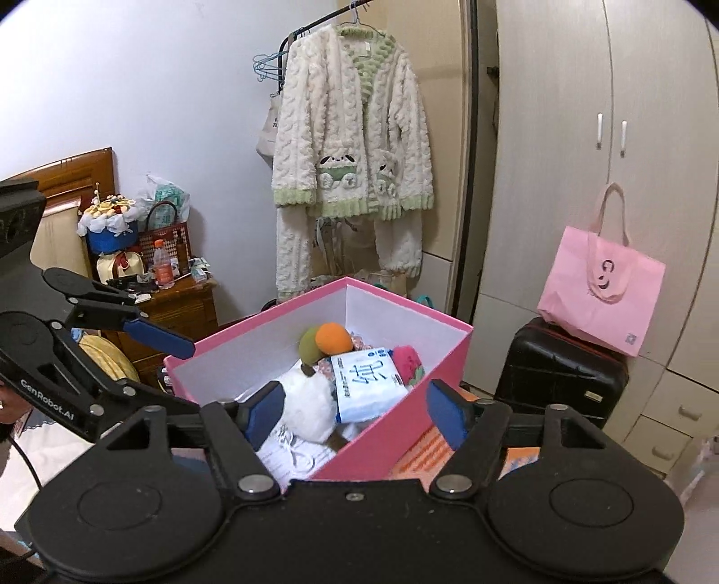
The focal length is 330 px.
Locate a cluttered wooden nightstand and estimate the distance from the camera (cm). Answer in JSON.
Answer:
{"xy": [179, 306], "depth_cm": 105.4}

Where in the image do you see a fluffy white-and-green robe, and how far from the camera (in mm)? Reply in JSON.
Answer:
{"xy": [355, 135], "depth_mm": 906}

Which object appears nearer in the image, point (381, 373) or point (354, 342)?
point (381, 373)

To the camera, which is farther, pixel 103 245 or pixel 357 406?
pixel 103 245

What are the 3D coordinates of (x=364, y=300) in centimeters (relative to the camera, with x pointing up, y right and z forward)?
(1.6, 1.4, 47.6)

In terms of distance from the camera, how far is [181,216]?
1.186 m

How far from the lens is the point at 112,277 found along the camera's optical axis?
0.964 metres

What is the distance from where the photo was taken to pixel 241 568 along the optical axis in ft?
0.113

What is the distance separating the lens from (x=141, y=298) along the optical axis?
96.2 centimetres

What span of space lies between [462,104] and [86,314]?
120.0 centimetres

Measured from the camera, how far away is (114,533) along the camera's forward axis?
34 millimetres

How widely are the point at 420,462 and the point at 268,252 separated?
57.18 inches

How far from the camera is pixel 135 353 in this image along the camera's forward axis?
1005mm

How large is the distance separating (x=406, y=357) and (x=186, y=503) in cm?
38.2

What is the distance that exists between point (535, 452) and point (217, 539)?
0.396 metres

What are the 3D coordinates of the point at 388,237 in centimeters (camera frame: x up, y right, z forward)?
(28.5, 13.0, 126.0)

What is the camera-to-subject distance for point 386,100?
929 millimetres

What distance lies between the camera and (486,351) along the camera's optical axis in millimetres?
1123

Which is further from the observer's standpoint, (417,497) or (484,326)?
(484,326)
